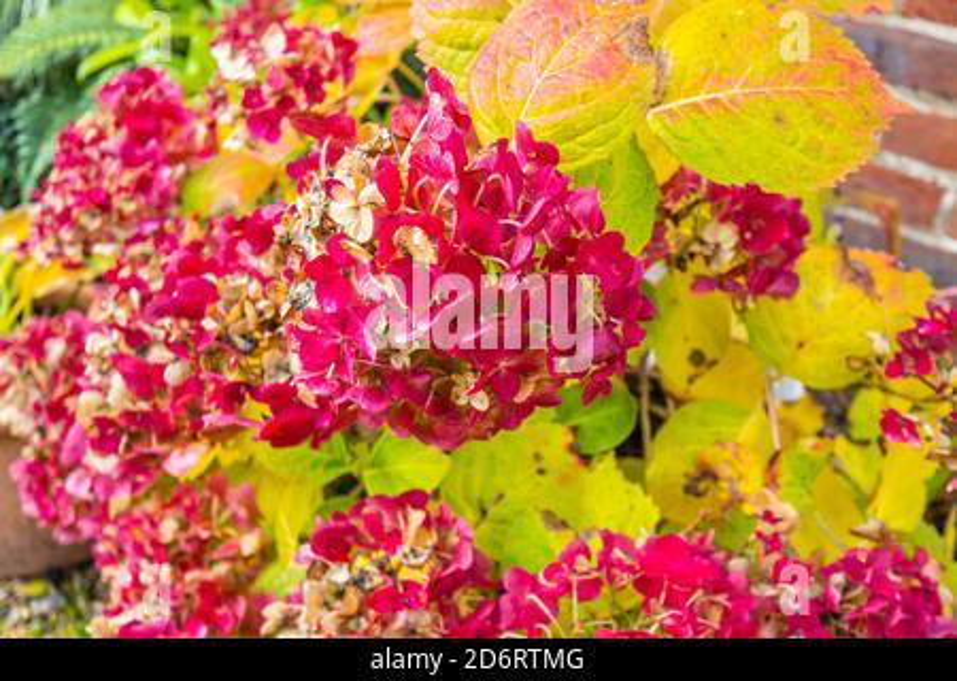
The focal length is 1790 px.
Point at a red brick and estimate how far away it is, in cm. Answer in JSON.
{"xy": [896, 194], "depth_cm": 240.8}
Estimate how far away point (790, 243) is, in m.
1.539
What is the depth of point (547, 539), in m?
1.584
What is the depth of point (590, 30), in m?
1.255
